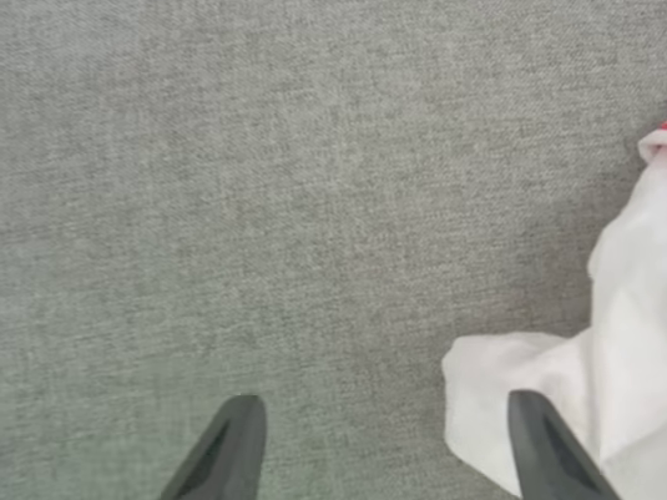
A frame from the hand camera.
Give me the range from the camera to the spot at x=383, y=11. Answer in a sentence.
It's 6.4 inches away.
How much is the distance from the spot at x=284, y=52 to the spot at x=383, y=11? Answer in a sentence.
I get 1.1 inches.
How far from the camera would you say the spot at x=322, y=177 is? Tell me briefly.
Approximately 6.0 inches.
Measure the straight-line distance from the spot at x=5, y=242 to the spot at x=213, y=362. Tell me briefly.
Roughly 2.4 inches.
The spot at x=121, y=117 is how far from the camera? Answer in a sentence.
It's about 6.4 inches away.
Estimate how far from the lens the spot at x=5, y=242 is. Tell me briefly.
6.2 inches from the camera.
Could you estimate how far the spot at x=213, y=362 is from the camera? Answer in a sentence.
The camera is 5.7 inches from the spot at x=213, y=362.
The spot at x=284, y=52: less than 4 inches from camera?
No.
